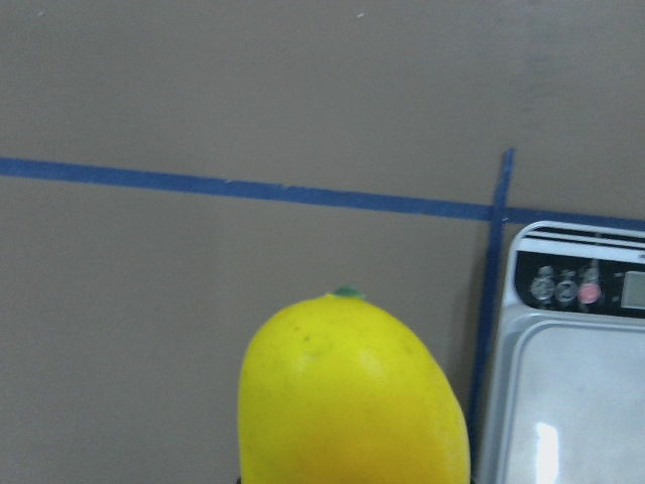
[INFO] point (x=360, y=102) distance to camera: 280 mm
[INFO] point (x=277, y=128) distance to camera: 275 mm
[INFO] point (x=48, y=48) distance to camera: 259 mm
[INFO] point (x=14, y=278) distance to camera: 262 mm
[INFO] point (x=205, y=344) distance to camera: 275 mm
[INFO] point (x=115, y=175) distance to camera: 266 mm
